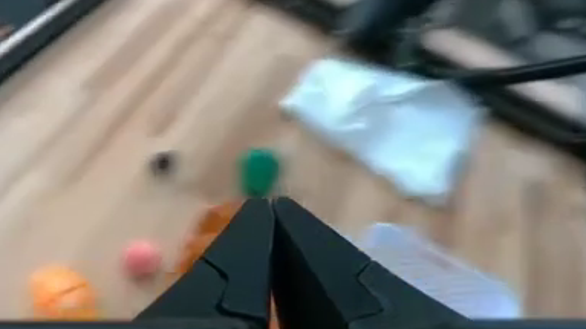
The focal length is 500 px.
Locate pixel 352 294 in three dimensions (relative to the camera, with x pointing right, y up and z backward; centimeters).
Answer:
(0.7, -1.7, -6.7)

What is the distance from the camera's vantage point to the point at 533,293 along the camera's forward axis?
1.996 feet

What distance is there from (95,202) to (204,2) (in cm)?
38.6

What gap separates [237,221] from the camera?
9.1 cm

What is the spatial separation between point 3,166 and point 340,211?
36.1 cm

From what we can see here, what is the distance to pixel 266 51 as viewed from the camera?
707mm

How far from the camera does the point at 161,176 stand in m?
0.52

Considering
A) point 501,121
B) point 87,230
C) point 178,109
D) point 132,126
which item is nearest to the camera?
point 87,230

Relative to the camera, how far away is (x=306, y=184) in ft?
1.92

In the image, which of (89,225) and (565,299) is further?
(565,299)

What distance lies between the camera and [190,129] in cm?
57.1

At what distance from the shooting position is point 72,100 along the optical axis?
53.5 cm

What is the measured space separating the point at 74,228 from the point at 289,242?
0.42 meters

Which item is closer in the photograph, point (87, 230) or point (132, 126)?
point (87, 230)

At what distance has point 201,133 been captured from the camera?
22.58 inches

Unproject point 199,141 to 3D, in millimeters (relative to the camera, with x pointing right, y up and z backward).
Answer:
(-109, 27, -565)

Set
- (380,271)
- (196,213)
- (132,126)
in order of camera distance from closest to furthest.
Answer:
(380,271), (196,213), (132,126)

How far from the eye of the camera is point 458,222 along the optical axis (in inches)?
25.00

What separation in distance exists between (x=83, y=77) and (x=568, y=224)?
2.138 feet

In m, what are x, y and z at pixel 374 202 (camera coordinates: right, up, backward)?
(0.093, -0.044, -0.605)

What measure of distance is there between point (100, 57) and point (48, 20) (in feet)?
0.27

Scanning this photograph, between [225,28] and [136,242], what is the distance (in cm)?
36.8

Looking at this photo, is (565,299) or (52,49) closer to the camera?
(52,49)
